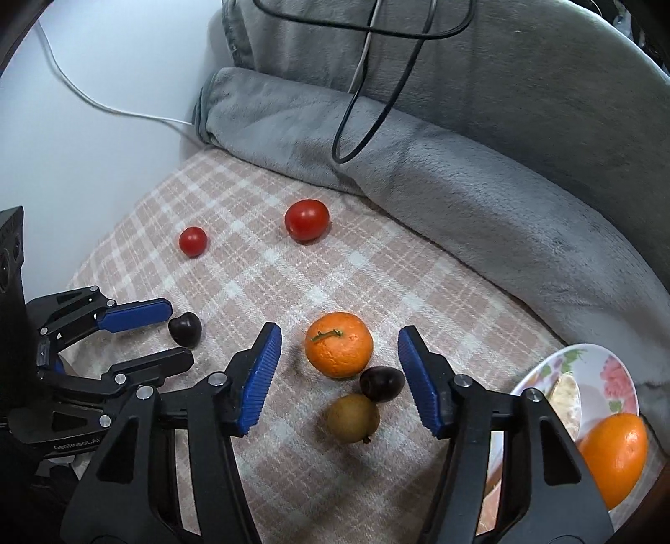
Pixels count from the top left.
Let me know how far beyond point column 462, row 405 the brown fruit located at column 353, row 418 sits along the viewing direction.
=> 4.6 cm
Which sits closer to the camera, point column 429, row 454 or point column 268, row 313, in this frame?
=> point column 429, row 454
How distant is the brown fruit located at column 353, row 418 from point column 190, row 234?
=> 17.9 cm
